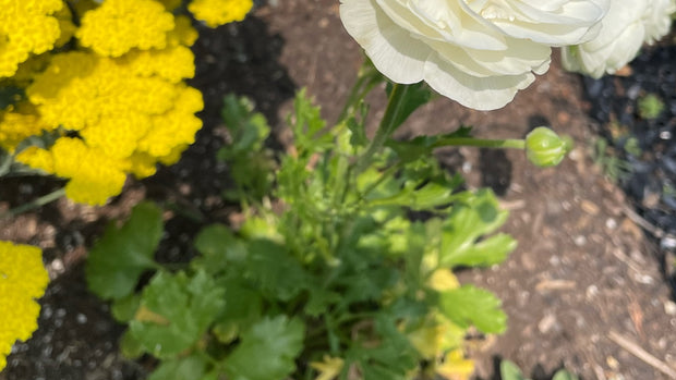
Query: The yellow flower head seen at (125, 24) vs the green foliage clump seen at (313, 296): is the first one nearer the camera?
Result: yes
Query: Which is nearest the camera out of point (262, 50) and point (253, 367)?
Result: Point (253, 367) is closer to the camera.
Query: What's the distance to point (581, 334) from the camera position? Round it.
Result: Maybe 0.62 m.
Query: Checking: how far is the yellow flower head seen at (125, 24) from the green foliage clump seen at (313, 296)? Round it.
Result: About 0.17 m.
Query: Distance of point (607, 173) from the lens? Round it.
Result: Around 0.67 m.
Query: Point (262, 50) to point (581, 334), how far? Round it.
Result: That's roughly 0.28 m.
